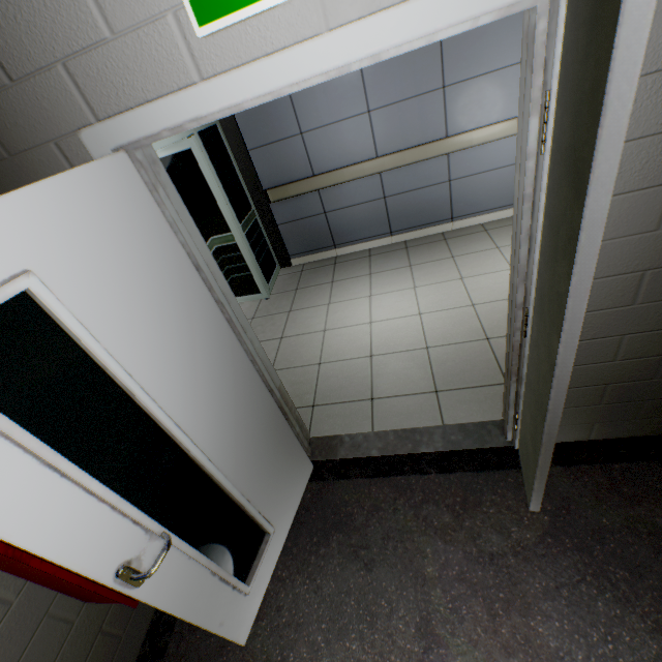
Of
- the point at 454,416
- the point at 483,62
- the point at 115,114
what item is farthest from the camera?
the point at 483,62

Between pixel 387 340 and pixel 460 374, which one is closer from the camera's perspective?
pixel 460 374

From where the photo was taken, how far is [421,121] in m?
3.76

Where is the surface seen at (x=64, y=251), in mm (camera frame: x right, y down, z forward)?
(-769, -228, 956)

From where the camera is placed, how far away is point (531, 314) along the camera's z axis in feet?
4.67

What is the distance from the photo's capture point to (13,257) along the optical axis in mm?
854

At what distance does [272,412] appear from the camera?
1889 millimetres

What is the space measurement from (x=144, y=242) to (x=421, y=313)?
266 centimetres

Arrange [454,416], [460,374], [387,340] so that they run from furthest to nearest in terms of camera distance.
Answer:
[387,340] → [460,374] → [454,416]

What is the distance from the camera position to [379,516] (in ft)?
6.49

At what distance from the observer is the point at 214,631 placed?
1495 millimetres

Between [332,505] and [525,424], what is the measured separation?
1242 millimetres

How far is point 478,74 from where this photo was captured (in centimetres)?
346

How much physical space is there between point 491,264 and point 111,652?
4.19m

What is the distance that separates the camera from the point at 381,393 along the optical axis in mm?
2686

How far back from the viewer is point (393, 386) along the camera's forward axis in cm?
271

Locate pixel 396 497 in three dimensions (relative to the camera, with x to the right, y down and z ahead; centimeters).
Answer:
(40, 102, 204)

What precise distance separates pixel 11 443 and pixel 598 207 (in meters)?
1.57

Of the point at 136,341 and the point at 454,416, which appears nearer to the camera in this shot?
the point at 136,341

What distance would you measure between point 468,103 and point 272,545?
14.7ft

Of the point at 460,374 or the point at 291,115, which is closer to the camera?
the point at 460,374

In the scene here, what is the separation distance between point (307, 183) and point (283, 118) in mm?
744

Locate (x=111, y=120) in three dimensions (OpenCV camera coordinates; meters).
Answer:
(-0.72, -0.69, 1.08)
